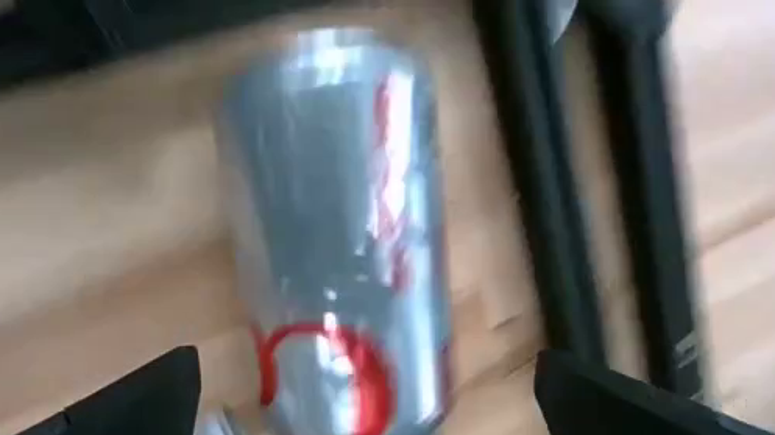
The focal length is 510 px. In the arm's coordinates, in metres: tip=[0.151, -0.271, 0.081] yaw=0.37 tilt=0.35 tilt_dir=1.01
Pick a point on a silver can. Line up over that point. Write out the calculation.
Silver can: at (339, 258)
Spot straight below the gripper: (331, 324)
Error right in the picture ~ 0.002 m
Error up in the picture ~ 0.019 m
Picture right, in the arm's axes = (cos(yaw), sin(yaw)) = (cos(0.37), sin(0.37)) = (0.932, 0.362)
Picture up, in the arm's axes = (-sin(yaw), cos(yaw)) = (-0.362, 0.932)
Move = error right * picture right + error up * picture up = 0.002 * (0.932, 0.362) + 0.019 * (-0.362, 0.932) = (-0.005, 0.018) m
Goal = tip + move = (0.151, -0.271) + (-0.005, 0.018) = (0.146, -0.253) m
Length of the move = sqrt((-0.005)**2 + 0.018**2) = 0.019 m
Lined up before moving (within 0.02 m)? 0.019 < 0.02, so yes
